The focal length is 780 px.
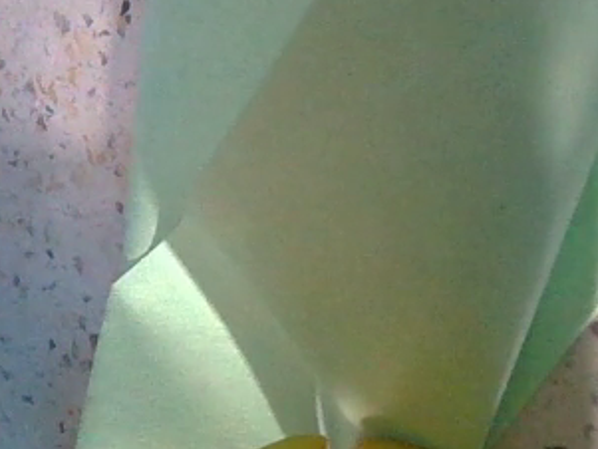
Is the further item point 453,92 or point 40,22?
point 40,22

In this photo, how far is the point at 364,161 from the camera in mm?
83

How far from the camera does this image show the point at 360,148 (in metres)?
0.08

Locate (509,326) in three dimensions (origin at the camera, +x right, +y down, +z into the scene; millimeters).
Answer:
(21, 10, 77)

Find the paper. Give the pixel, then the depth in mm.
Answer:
(451, 140), 76 mm

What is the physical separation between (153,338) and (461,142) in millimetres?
56

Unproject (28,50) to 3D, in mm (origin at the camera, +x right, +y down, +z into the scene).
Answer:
(-40, -26, 117)

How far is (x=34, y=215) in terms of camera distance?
12.4 centimetres

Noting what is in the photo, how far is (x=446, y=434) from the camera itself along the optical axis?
8.4 centimetres

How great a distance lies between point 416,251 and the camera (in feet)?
0.27

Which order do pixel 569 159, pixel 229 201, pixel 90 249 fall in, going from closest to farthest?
1. pixel 569 159
2. pixel 229 201
3. pixel 90 249

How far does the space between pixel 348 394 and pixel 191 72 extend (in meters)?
0.04

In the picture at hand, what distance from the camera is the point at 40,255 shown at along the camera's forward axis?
125 mm

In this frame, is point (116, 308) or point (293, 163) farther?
point (116, 308)

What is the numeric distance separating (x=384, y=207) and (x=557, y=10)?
2.6 cm

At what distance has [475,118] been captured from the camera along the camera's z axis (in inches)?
2.93

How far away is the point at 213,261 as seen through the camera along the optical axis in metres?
0.10

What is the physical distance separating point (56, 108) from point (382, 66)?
0.06 meters
